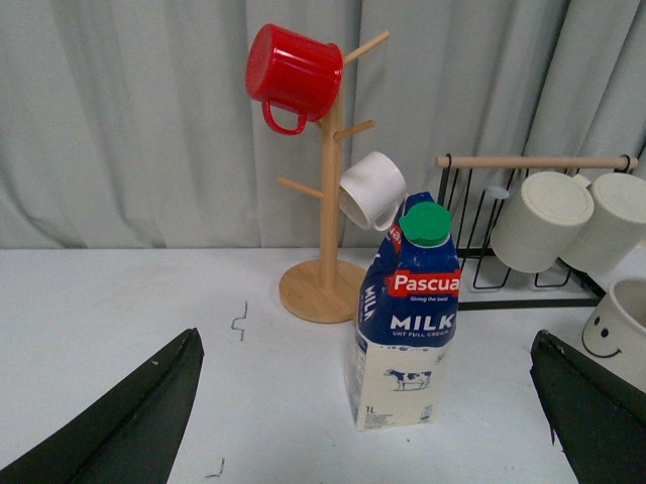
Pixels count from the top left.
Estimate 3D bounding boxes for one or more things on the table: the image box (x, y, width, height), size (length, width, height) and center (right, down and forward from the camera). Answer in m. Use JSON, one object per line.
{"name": "blue milk carton", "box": [346, 193, 114, 237], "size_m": [0.071, 0.049, 0.208], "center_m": [0.061, 0.075, 0.319]}

